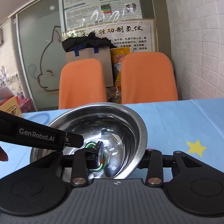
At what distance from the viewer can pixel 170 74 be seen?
77.8 cm

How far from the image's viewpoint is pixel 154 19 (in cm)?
95.4

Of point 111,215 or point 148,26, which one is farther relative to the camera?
point 148,26

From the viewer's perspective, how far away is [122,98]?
0.847 metres

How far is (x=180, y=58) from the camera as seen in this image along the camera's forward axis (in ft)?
2.965

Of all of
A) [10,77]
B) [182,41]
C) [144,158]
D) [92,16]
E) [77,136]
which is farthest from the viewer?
[10,77]

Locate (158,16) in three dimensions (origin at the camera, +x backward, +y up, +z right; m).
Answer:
(-0.935, 0.926, 0.437)

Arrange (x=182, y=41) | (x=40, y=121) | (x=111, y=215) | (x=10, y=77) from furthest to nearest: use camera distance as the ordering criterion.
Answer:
(x=10, y=77), (x=182, y=41), (x=40, y=121), (x=111, y=215)

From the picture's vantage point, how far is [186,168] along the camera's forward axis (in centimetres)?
6.0

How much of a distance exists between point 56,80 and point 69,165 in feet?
5.104

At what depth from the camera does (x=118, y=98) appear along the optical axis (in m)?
1.081

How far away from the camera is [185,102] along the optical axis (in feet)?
1.303

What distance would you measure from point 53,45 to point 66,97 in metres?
0.819

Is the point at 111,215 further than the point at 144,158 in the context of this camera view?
No

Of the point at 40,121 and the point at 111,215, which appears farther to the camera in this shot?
the point at 40,121

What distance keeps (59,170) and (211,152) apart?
276 mm

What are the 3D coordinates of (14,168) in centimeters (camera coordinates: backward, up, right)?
(-22.6, -13.9, -24.3)

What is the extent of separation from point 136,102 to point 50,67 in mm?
1142

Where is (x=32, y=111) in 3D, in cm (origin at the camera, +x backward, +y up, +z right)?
(-154.5, 1.1, -110.2)

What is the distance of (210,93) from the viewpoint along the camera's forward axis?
0.539 meters

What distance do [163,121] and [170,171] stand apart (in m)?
0.163

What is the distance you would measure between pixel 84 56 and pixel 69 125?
3.372ft

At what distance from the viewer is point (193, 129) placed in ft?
0.892
